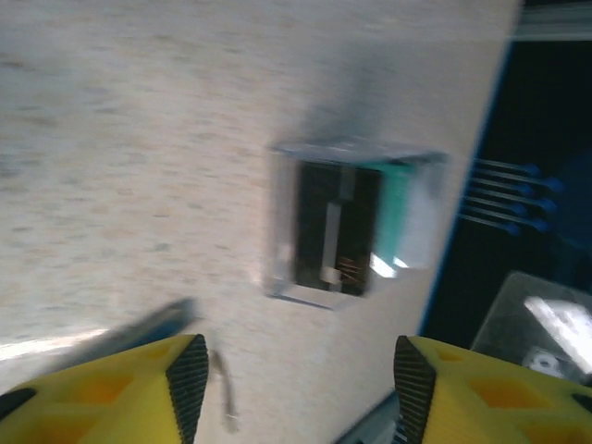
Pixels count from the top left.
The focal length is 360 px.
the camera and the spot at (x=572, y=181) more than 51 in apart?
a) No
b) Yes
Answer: a) No
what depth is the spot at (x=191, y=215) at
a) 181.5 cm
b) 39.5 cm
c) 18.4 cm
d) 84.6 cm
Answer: c) 18.4 cm
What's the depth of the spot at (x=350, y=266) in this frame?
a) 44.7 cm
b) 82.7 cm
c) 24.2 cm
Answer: c) 24.2 cm
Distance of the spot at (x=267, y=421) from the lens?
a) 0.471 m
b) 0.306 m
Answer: b) 0.306 m
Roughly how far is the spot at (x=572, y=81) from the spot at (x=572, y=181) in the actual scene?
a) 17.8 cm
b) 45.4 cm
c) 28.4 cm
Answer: a) 17.8 cm
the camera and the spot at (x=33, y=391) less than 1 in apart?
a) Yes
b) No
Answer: b) No
